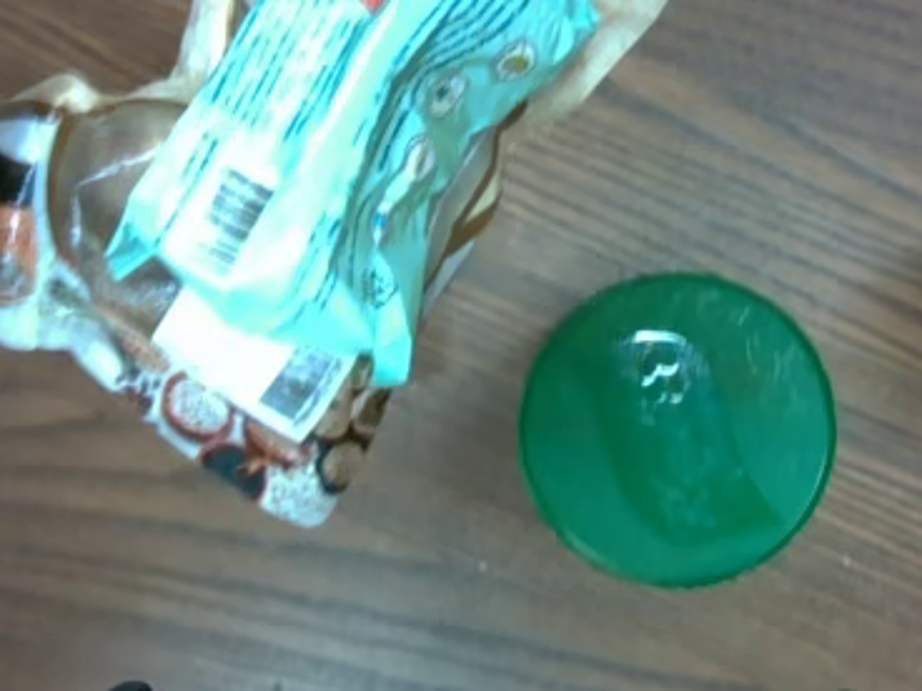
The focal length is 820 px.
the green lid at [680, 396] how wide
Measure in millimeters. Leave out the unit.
62
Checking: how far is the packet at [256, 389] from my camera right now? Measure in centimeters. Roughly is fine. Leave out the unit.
22
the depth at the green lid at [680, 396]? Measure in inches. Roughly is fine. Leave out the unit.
6
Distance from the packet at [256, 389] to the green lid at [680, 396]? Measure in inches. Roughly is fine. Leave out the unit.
5
